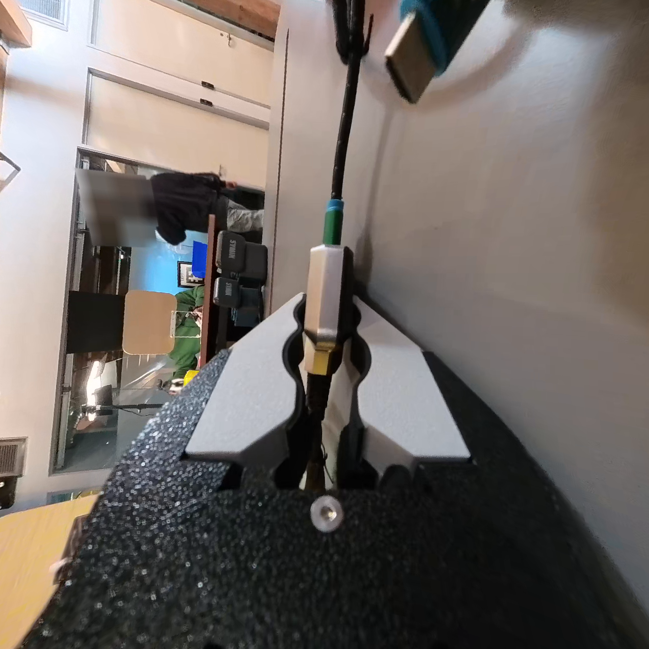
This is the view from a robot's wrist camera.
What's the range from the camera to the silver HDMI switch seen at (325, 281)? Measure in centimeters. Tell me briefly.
The silver HDMI switch seen at (325, 281) appears at a camera distance of 10.4 cm.
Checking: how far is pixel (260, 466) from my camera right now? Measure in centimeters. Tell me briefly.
The depth of pixel (260, 466) is 6.7 cm.
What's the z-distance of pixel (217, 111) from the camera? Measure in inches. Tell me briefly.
Pixel (217, 111) sits 147.0 in from the camera.
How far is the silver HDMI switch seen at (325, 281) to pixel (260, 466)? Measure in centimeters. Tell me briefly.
The estimated distance from pixel (260, 466) to the silver HDMI switch seen at (325, 281) is 6.6 cm.
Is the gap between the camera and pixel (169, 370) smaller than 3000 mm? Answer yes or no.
No
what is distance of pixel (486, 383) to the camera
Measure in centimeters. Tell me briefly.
Pixel (486, 383) is at a depth of 8.5 cm.
